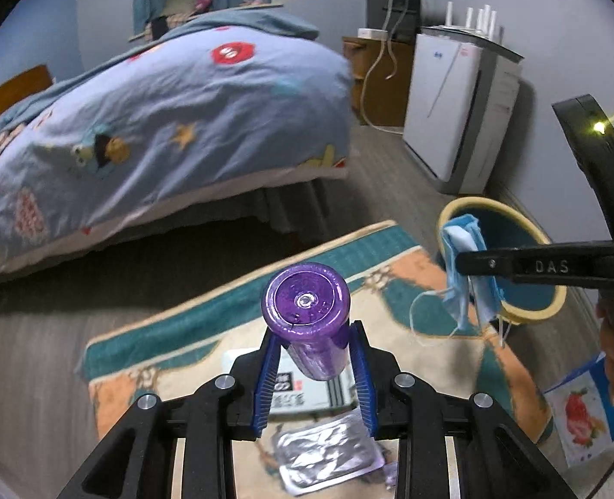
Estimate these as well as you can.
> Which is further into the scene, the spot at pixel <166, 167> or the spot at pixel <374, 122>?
spot at pixel <374, 122>
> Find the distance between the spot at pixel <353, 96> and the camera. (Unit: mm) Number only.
1306
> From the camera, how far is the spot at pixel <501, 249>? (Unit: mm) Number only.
137
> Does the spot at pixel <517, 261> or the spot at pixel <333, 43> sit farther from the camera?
spot at pixel <333, 43>
